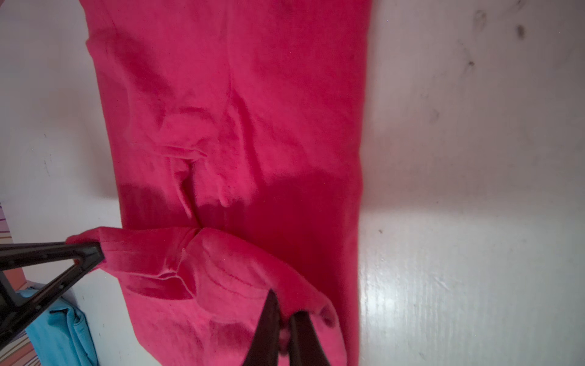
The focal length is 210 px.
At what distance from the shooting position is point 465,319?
106mm

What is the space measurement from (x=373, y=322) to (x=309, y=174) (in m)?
0.096

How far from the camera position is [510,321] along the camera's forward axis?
3.86 inches

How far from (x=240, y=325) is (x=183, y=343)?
9.7cm

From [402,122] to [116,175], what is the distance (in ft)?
0.837

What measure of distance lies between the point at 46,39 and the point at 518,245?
1.472ft

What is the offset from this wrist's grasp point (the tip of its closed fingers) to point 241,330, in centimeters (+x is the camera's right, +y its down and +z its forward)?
(-3.1, 5.3, 5.6)

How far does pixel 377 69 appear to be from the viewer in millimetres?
103

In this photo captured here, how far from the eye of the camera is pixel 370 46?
0.102 m

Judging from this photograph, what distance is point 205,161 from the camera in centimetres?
15.0

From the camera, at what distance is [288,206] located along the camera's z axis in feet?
0.426

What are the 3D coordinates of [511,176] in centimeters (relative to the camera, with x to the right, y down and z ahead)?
(9.8, -0.1, 8.9)

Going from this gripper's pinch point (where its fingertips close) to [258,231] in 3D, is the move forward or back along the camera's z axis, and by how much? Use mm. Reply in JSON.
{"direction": "forward", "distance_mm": 47}

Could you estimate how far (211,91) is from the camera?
13.6 cm

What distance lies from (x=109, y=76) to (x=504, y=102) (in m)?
0.266

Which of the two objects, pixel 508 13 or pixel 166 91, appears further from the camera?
pixel 166 91

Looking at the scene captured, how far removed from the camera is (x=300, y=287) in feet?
0.319

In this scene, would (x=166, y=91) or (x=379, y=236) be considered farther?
(x=166, y=91)

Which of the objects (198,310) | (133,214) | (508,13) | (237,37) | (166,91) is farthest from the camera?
(133,214)

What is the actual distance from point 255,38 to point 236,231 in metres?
0.116

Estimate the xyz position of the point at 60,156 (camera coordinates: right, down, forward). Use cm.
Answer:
(-30.5, -3.1, 27.8)

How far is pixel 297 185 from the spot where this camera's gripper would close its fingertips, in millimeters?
57

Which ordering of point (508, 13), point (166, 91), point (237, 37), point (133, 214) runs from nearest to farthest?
1. point (508, 13)
2. point (237, 37)
3. point (166, 91)
4. point (133, 214)

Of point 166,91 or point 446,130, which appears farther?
point 166,91

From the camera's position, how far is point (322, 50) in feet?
0.342

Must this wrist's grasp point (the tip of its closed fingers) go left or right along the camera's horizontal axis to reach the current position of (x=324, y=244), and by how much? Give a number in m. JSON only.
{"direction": "right", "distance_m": 0.025}

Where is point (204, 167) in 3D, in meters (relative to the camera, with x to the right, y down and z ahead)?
(-0.061, -0.009, 0.156)
